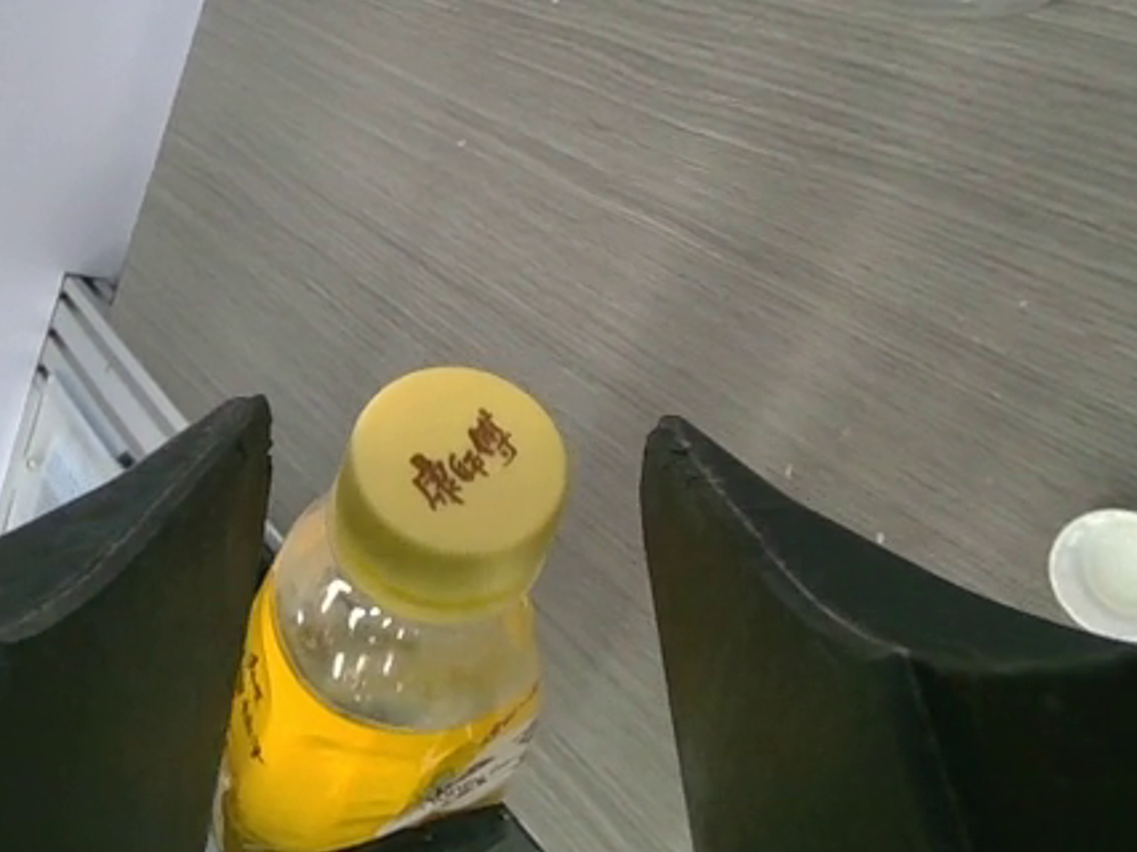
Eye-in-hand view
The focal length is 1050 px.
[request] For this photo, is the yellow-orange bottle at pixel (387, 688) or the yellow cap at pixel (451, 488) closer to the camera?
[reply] yellow cap
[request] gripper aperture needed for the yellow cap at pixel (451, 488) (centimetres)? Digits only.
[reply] 2.9
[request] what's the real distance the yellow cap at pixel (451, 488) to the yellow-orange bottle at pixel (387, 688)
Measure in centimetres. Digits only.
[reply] 4.1
